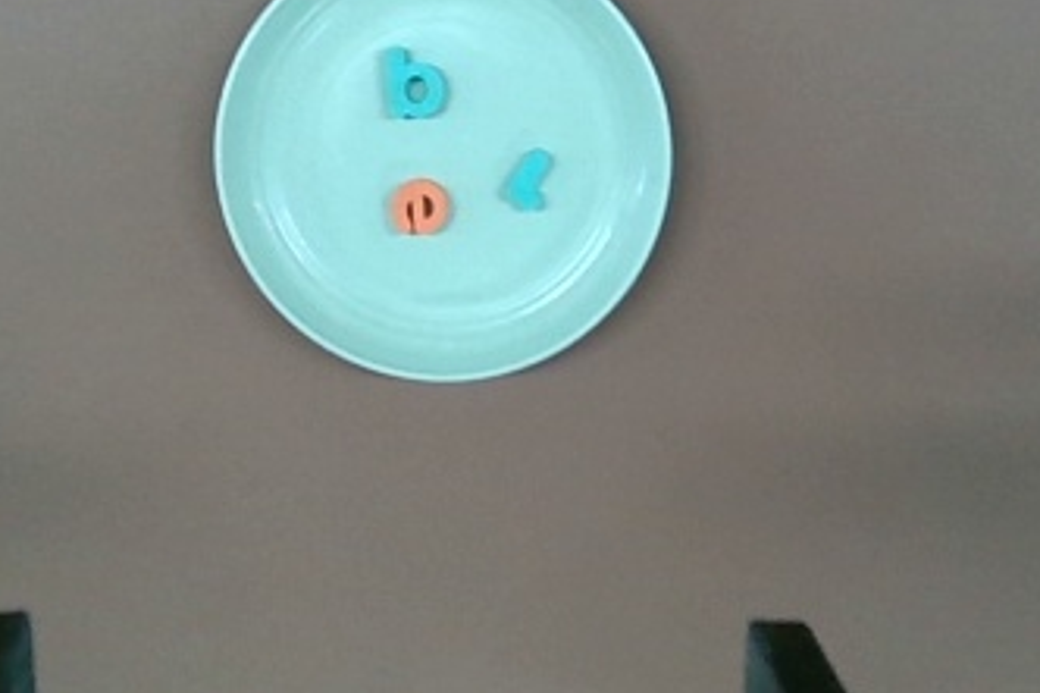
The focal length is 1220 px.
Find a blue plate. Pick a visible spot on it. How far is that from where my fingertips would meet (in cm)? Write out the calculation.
Where the fingertips would meet: at (400, 647), depth ≈ 16.4 cm
Blue plate: at (443, 120), depth ≈ 54.4 cm
Forward = object depth - fingertip depth = 54.4 - 16.4 = 38.0 cm
Right of the fingertips ≈ -0.6 cm
Down from the fingertips ≈ -9.8 cm
Distance = √(forward² + right² + down²) = √(38.0² + (-0.6)² + (-9.8)²) = 39.2 cm
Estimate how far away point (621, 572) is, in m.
0.573
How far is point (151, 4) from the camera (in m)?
0.550
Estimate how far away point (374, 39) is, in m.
0.540
